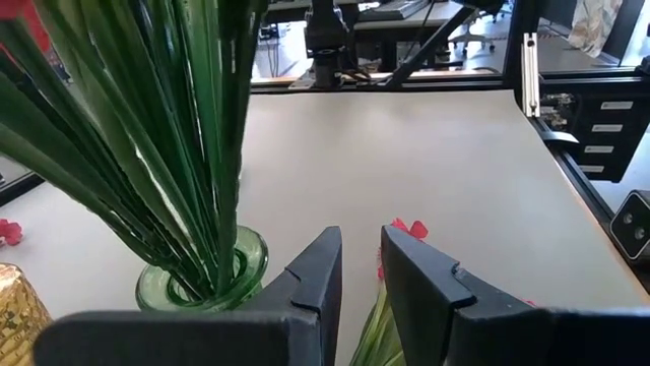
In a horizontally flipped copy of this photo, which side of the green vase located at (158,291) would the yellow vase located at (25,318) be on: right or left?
right
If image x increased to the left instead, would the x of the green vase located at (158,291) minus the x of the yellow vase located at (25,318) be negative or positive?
negative
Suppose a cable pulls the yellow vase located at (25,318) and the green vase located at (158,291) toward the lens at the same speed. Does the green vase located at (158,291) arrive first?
yes
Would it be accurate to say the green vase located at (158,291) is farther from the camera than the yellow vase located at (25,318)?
no
